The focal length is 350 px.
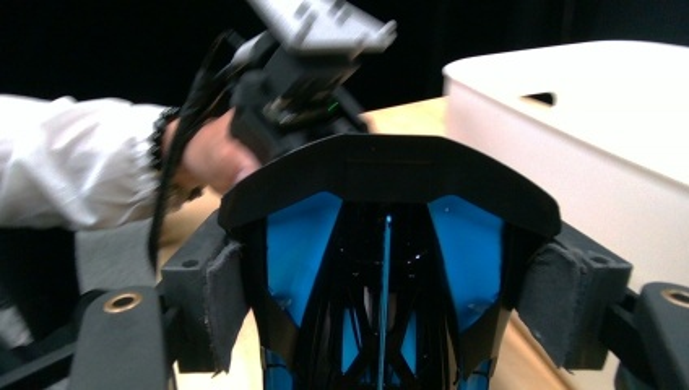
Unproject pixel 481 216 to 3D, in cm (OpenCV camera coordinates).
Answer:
(2.9, 0.5, 7.4)

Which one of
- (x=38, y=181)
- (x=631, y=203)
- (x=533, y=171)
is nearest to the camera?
(x=631, y=203)

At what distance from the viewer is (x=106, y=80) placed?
100.8cm

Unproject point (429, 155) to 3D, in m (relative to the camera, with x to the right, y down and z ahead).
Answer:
(0.016, -0.008, 0.067)

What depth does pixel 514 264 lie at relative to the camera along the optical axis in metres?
0.078

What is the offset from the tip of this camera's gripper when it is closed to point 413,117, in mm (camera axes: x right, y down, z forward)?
(103, -130, 455)

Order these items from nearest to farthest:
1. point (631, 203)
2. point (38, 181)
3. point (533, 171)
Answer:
point (631, 203)
point (533, 171)
point (38, 181)

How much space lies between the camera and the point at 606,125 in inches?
12.07

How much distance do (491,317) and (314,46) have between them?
133 mm

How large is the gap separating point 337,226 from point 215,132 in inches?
7.27

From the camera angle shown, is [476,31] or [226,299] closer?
[226,299]

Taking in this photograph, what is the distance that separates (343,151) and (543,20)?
5.346ft

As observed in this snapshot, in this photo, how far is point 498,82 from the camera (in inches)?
10.88

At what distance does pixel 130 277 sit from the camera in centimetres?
112.6

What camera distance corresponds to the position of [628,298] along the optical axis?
0.069 metres

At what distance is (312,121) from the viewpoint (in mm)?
210

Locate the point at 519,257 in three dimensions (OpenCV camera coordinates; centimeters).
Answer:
(3.9, 1.4, 7.9)

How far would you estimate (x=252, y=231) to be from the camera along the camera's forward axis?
7.6 cm

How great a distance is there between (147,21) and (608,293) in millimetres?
1203

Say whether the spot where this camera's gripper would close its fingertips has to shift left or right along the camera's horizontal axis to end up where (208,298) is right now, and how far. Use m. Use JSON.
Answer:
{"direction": "left", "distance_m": 0.034}

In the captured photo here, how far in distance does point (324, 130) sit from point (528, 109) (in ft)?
0.372

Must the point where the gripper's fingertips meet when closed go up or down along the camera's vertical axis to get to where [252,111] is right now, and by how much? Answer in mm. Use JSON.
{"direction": "up", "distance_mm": 53}

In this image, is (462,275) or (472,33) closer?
(462,275)

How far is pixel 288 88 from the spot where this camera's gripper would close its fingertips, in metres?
0.097

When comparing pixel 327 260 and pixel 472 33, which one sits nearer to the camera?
pixel 327 260

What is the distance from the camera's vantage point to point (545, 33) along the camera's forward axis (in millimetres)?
1365

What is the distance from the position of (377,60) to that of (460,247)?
1.330 meters
